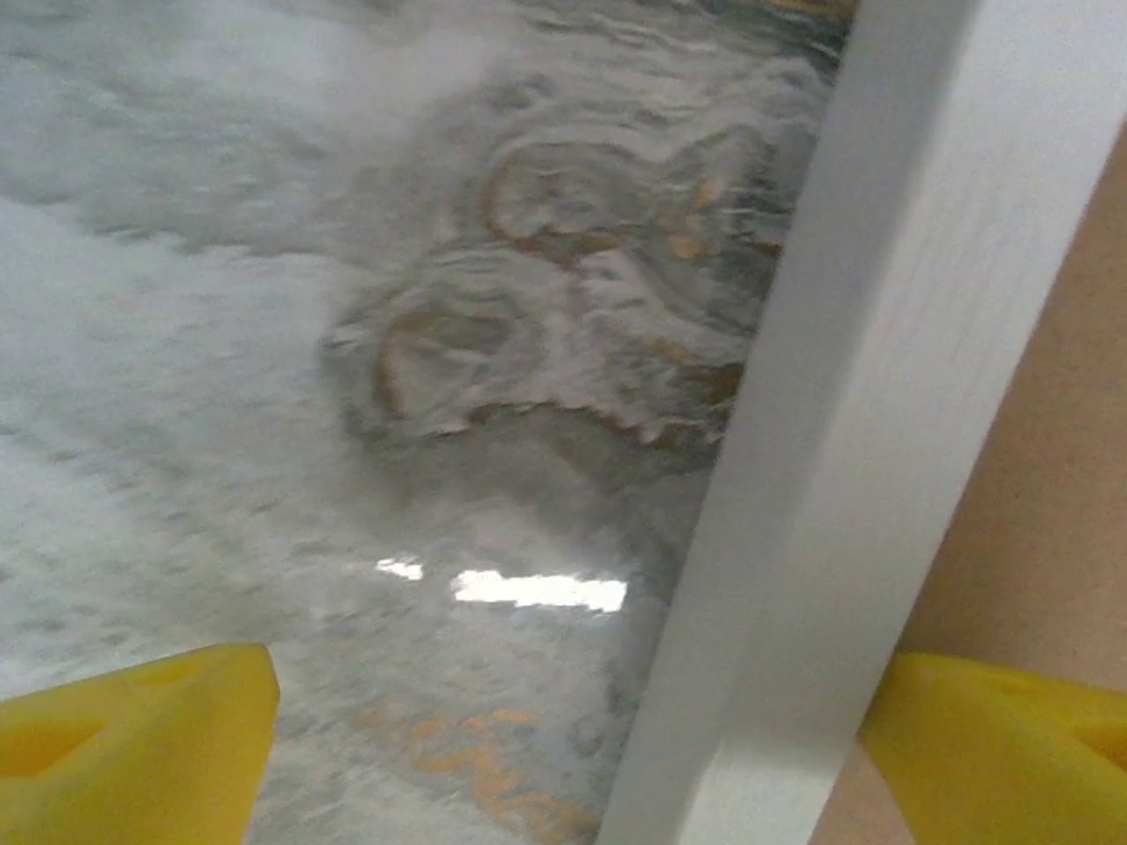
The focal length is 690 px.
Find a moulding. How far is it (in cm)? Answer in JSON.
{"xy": [879, 352], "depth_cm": 7.0}
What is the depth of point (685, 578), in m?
0.10
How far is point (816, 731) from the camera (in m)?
0.08
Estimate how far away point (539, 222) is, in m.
0.09
